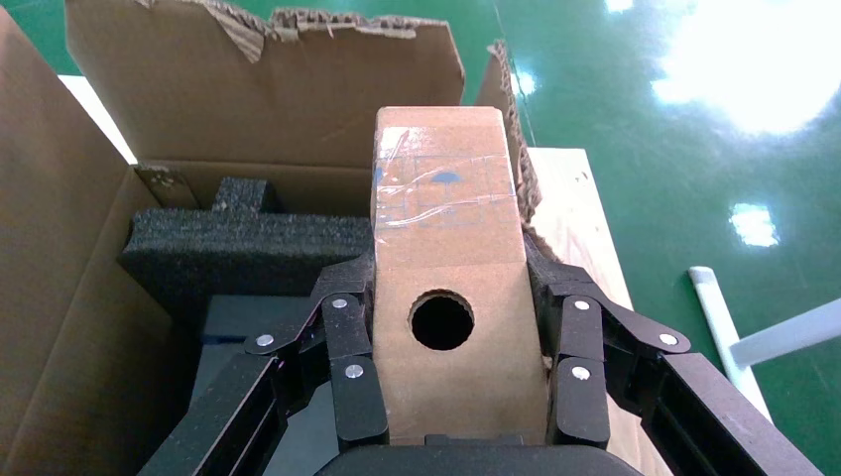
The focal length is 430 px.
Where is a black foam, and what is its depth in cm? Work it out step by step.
Location: (229, 250)
Opposite edges: (137, 281), (327, 216)
Span in pixels = sqrt((327 - 137)^2 + (281 - 216)^2) = 201 px
True span: about 17.4 cm
Distance = focal length * true span / span in pixels = 430 * 17.4 / 201 = 37.2 cm
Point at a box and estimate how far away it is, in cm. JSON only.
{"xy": [243, 96], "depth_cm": 32.1}
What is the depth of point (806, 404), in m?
1.160
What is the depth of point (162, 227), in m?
0.350
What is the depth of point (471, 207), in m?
0.151
